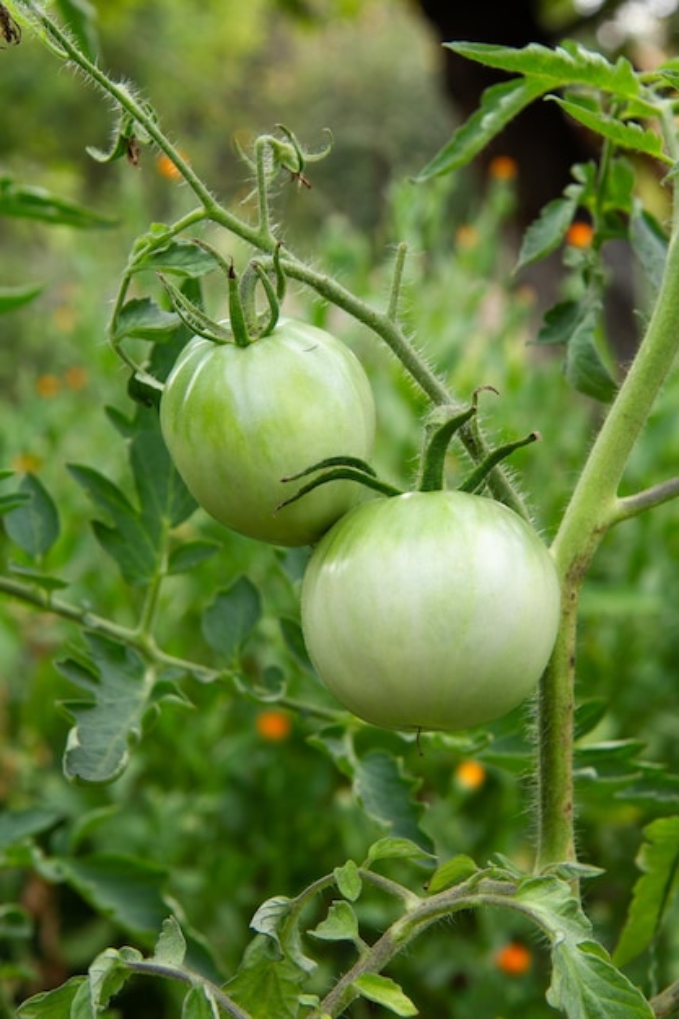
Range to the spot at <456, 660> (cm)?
Around 44.4 centimeters.

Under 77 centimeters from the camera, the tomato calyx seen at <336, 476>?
yep

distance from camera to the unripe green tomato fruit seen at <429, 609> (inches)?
17.4 inches, roughly.

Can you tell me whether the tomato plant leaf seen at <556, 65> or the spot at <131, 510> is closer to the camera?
The tomato plant leaf seen at <556, 65> is the nearer one.

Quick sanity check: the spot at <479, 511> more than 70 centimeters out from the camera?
nope

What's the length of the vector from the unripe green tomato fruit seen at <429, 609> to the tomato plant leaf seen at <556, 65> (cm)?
Roughly 16.9 centimeters.

